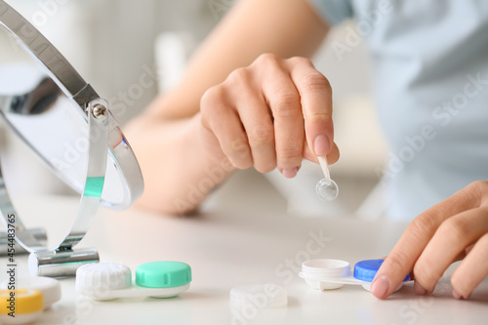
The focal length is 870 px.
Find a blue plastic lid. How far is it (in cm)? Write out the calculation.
Pixel: (369, 269)
Endpoints: (354, 268), (409, 274)
Apparent size = √((409 - 354)² + (274 - 268)²) = 55 px
Physical size ≈ 3.1 cm
Distance from the camera = focal length × physical size / apparent size = 870 × 3.1 / 55 = 49.0 cm
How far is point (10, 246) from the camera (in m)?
0.566
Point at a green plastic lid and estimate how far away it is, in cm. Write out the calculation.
Pixel: (163, 274)
Endpoints: (136, 275), (190, 273)
Apparent size = √((190 - 136)² + (275 - 273)²) = 54 px
Physical size ≈ 3.0 cm
Distance from the camera = focal length × physical size / apparent size = 870 × 3.0 / 54 = 48.3 cm
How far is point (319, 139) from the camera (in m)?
0.486
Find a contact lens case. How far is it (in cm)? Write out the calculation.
Pixel: (123, 283)
Endpoints: (76, 282), (190, 278)
Apparent size = √((190 - 76)² + (282 - 278)²) = 114 px
Physical size ≈ 6.2 cm
Distance from the camera = focal length × physical size / apparent size = 870 × 6.2 / 114 = 47.3 cm
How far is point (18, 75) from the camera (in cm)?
59.6
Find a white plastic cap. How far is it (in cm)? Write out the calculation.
Pixel: (102, 278)
Endpoints: (76, 280), (131, 275)
Apparent size = √((131 - 76)² + (280 - 275)²) = 55 px
Physical size ≈ 3.0 cm
Distance from the camera = focal length × physical size / apparent size = 870 × 3.0 / 55 = 47.5 cm
